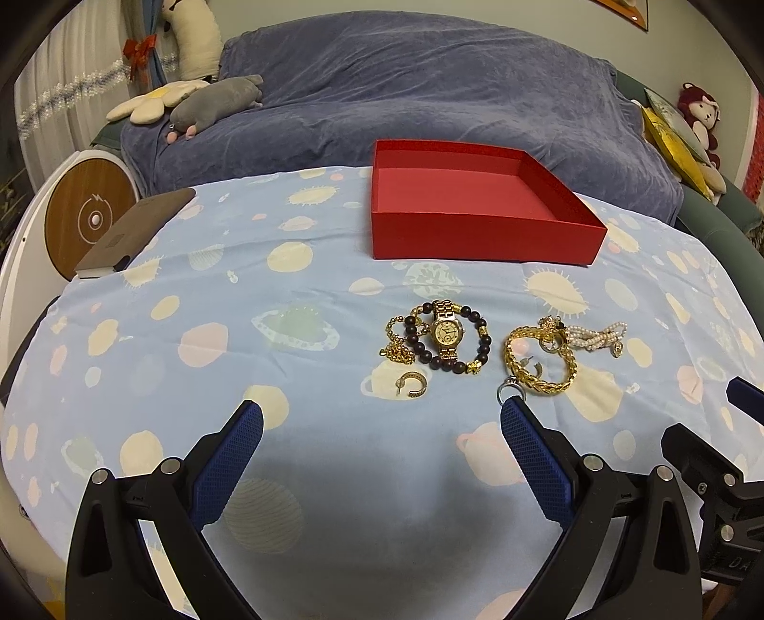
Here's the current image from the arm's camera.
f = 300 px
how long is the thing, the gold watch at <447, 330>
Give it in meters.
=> 0.041 meters.
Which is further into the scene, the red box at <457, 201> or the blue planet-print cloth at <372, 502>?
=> The red box.
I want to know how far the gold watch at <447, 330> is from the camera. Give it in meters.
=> 0.195 meters.
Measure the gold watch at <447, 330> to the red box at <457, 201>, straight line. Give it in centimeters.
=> 22.1 centimeters.
